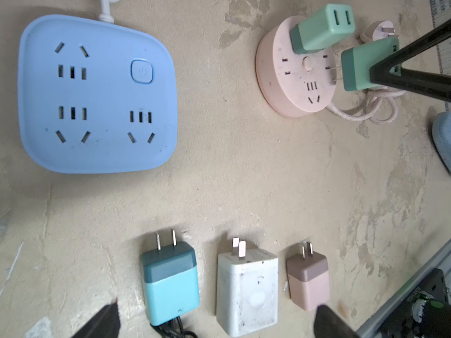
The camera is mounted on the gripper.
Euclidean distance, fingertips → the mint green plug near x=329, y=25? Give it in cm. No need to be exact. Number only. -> 24
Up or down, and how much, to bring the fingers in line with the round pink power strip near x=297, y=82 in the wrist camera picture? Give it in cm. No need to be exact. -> 5 up
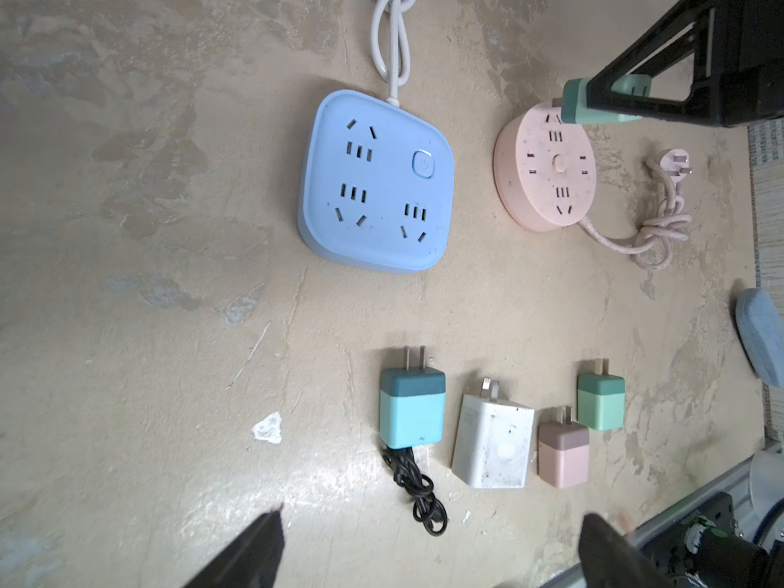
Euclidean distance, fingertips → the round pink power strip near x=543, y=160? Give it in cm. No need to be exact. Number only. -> 26
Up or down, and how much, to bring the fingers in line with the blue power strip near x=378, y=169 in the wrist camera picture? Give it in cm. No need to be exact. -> 6 up
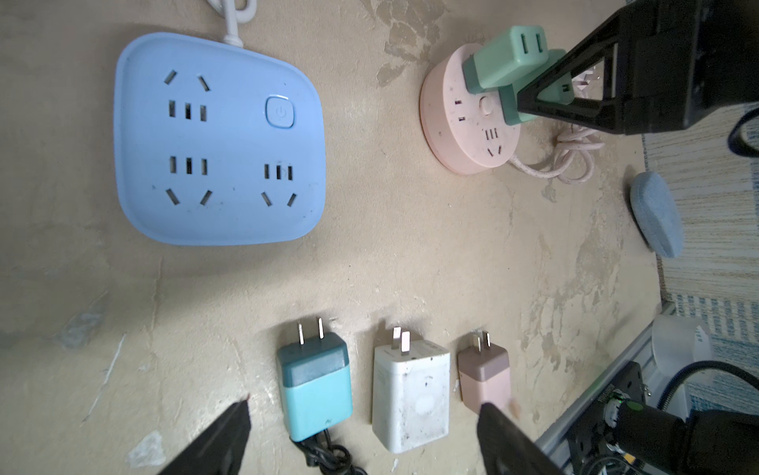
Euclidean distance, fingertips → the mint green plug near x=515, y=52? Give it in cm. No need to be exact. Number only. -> 23
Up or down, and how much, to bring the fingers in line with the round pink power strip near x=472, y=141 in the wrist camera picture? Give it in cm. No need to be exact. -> 5 up
